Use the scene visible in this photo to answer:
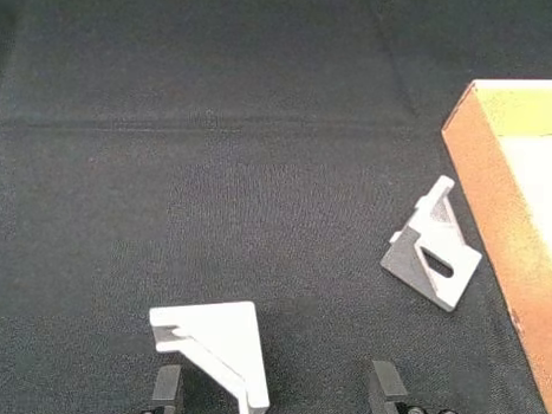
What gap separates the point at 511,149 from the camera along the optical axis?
0.287m

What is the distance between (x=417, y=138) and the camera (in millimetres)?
283

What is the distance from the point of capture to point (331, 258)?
231 mm

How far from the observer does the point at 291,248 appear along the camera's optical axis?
230 mm

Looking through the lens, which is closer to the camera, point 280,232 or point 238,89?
point 280,232

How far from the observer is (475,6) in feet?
1.201

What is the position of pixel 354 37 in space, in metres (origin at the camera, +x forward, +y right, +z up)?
(0.325, 0.053, 0.116)

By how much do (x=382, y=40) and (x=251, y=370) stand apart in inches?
9.90

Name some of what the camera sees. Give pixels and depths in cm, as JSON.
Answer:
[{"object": "box wall", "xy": [491, 233], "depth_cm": 24.2}]

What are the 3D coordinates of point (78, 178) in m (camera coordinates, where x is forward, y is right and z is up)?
(0.234, -0.102, 0.015)

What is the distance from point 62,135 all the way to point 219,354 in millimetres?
156

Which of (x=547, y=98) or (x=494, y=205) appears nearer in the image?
(x=494, y=205)

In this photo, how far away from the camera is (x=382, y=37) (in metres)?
0.330

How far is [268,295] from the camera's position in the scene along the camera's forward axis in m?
0.215

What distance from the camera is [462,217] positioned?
25.7cm

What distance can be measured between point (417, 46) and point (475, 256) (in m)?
0.164

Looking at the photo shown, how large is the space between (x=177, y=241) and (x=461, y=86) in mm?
214

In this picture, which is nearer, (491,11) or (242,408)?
(242,408)
